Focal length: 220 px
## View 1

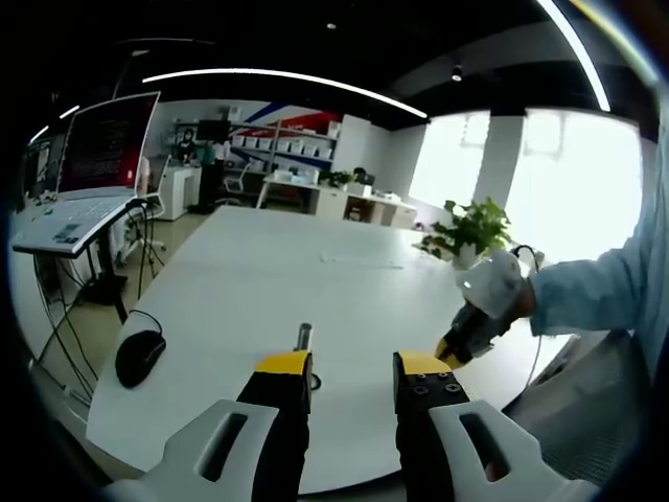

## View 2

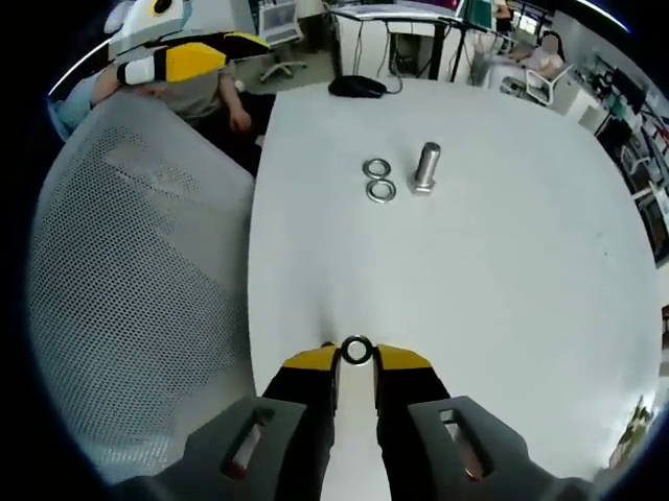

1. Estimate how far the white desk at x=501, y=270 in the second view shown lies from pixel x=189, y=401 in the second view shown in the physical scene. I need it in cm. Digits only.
35.2
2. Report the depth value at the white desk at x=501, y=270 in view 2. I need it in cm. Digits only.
20.5
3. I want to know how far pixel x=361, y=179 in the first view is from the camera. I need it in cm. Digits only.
387.2
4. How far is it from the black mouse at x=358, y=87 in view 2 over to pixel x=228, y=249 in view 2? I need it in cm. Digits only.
35.3
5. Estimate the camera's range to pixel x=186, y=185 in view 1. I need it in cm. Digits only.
280.4
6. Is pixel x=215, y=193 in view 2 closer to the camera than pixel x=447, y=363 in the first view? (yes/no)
yes
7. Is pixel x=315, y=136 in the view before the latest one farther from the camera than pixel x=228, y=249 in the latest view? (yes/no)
yes
